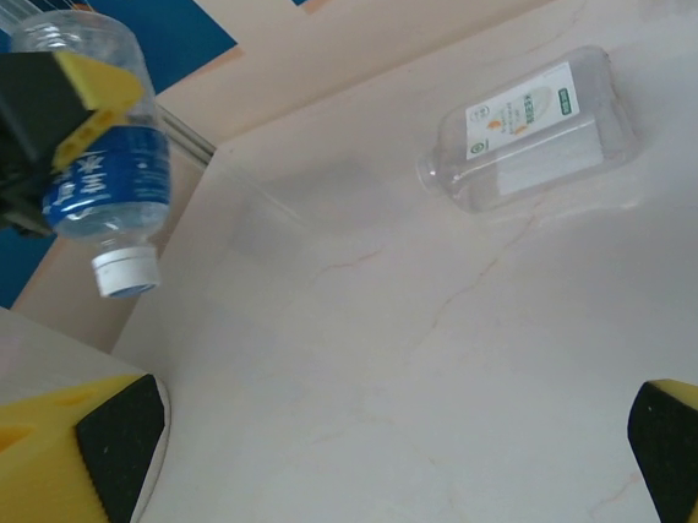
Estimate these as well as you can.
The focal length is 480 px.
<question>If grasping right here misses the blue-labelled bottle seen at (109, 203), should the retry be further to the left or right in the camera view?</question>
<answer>left</answer>
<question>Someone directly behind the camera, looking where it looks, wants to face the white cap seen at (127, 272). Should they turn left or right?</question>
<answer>left</answer>
